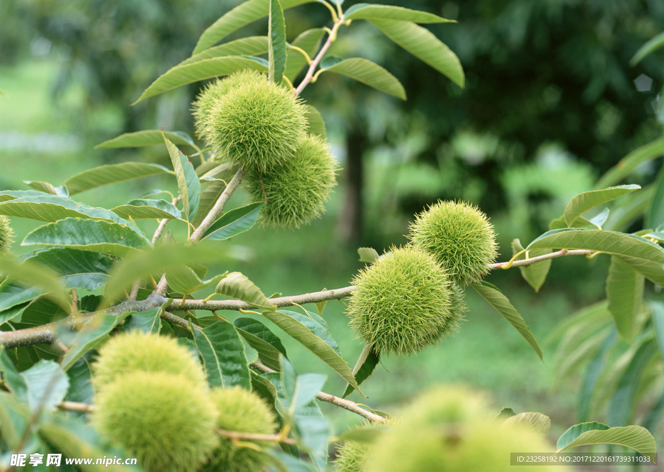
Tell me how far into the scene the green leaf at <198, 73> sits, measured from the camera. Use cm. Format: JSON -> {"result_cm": 51}
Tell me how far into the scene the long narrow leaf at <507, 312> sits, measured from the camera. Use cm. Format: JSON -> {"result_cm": 49}
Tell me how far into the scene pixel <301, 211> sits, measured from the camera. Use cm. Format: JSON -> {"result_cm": 50}
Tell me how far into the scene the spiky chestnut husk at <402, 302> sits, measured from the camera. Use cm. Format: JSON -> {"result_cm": 45}
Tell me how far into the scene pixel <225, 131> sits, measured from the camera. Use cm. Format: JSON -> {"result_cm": 47}
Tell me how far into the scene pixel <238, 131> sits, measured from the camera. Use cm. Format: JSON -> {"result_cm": 46}
